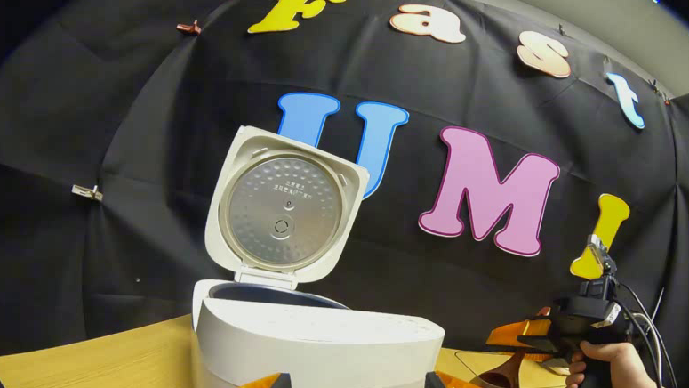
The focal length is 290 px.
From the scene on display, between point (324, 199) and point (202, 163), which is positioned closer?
point (324, 199)

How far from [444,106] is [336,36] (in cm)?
40.8

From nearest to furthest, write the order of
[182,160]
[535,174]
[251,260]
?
1. [251,260]
2. [535,174]
3. [182,160]

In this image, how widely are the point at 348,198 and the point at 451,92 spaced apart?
479 millimetres

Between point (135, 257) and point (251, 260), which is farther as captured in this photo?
point (135, 257)

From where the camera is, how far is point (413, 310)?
0.663 m

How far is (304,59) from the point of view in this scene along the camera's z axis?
0.732 meters

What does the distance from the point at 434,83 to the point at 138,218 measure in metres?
0.905

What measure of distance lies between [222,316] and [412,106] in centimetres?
68.0

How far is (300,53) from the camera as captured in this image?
2.417 ft

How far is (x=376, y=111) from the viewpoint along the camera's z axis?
2.260 feet

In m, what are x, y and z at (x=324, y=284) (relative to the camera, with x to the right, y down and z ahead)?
(-0.052, 0.260, 0.692)

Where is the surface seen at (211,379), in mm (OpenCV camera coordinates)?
(-94, 134, 136)

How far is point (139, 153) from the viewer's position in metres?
0.668

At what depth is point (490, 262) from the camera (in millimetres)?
618

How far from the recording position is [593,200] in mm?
588

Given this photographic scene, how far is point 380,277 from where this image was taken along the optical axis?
676mm
